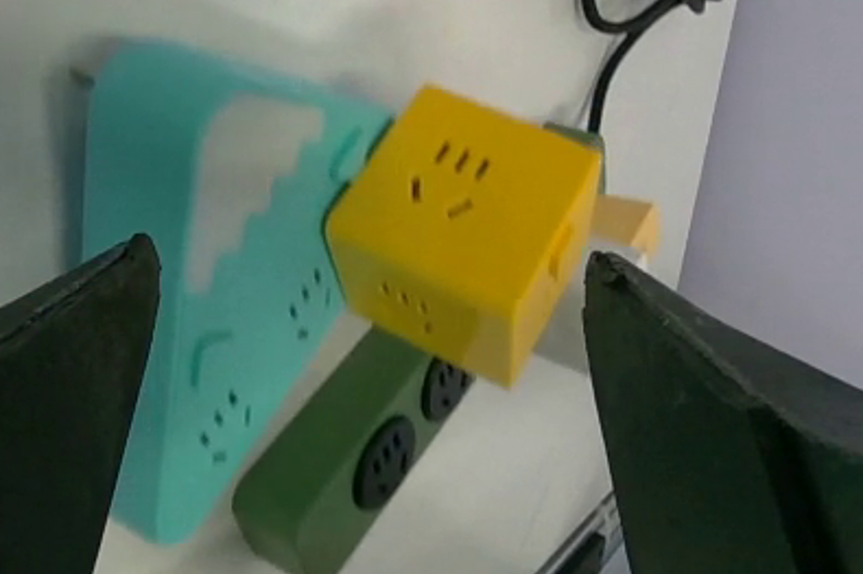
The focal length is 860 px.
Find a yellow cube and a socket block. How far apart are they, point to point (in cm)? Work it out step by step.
Yellow cube: pixel (457, 234), depth ≈ 23.2 cm
Socket block: pixel (335, 465), depth ≈ 29.7 cm
Gap in the image plane ≈ 9.4 cm
Depth gap = 29.7 - 23.2 = 6.5 cm
Total distance = sqrt(gap in the image plane^2 + depth gap^2) = sqrt(9.4^2 + 6.5^2) = 11.4 cm
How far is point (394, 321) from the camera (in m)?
0.26
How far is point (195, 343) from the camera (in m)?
0.20
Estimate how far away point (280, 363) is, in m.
0.25
